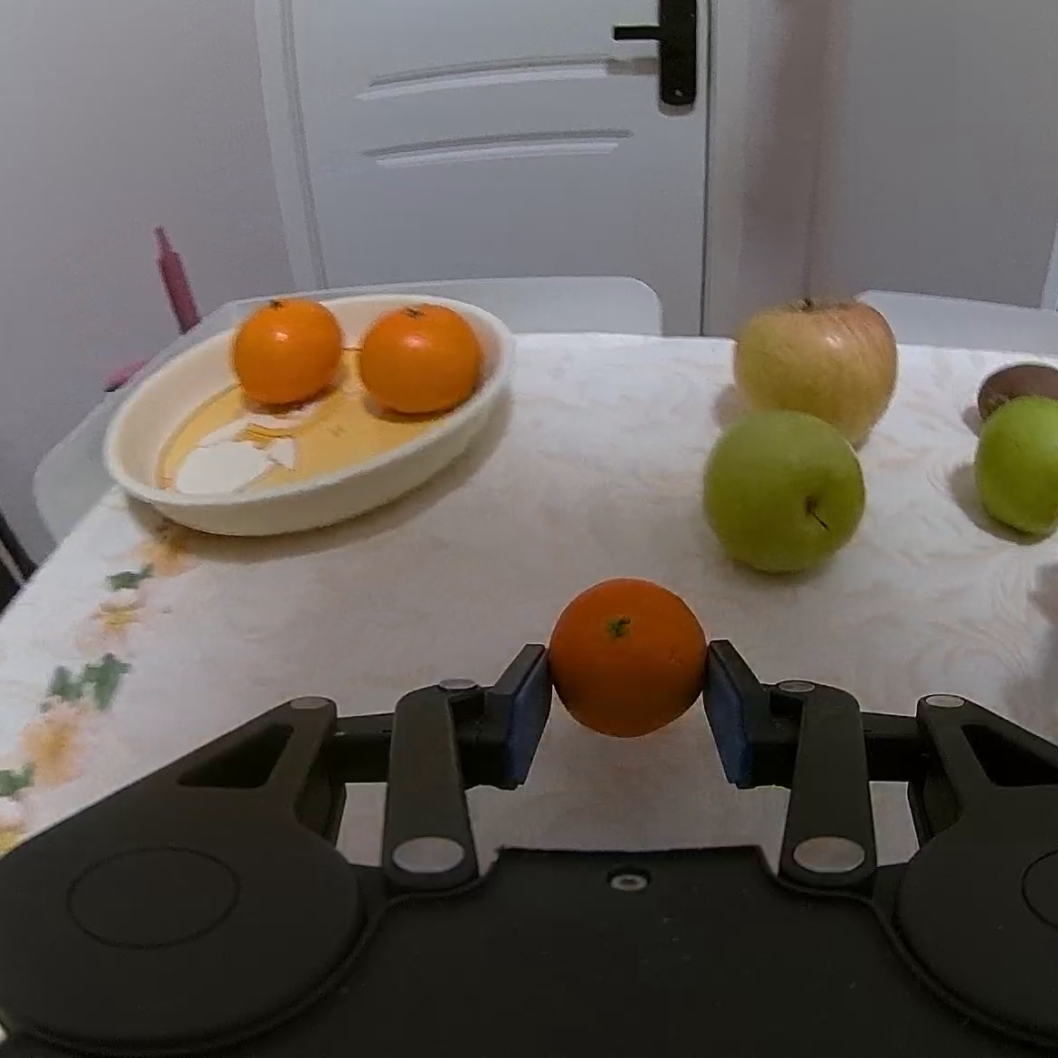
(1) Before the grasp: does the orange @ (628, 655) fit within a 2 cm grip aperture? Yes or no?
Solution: No
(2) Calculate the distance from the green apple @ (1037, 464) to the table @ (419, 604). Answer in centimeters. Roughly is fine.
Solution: Approximately 23 cm
